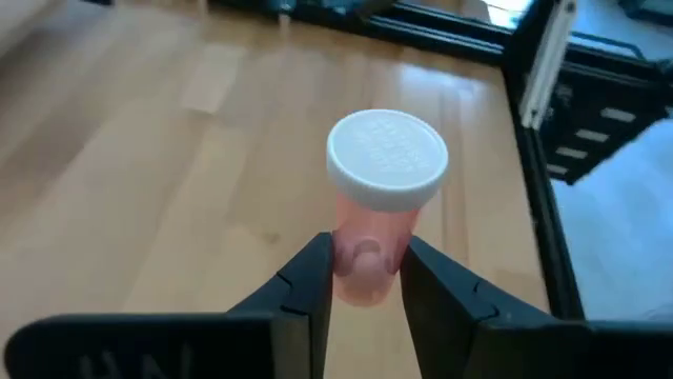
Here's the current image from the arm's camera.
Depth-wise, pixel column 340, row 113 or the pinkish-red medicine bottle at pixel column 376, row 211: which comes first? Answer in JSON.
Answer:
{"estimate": "pinkish-red medicine bottle at pixel column 376, row 211"}
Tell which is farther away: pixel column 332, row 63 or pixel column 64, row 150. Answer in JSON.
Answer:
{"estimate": "pixel column 332, row 63"}
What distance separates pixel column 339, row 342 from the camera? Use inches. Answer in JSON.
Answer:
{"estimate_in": 10.0}
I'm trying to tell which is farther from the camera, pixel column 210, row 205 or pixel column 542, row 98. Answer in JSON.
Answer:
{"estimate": "pixel column 542, row 98"}
